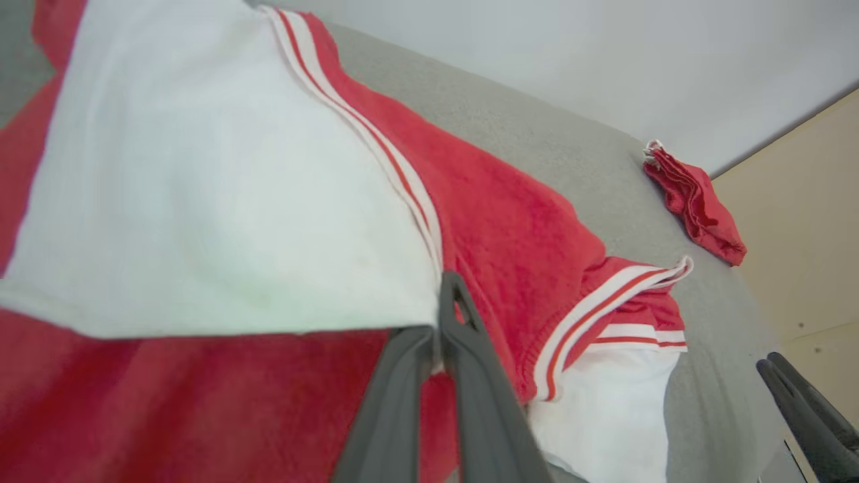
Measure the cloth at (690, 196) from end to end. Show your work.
Physical span ≈ 20.2 cm
Edge pixels: (656, 140), (732, 265)
Span in pixels = √((732 − 656)² + (265 − 140)²) = 146 px
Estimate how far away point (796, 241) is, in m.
0.960
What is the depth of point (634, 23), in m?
0.551
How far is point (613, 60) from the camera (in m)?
0.607
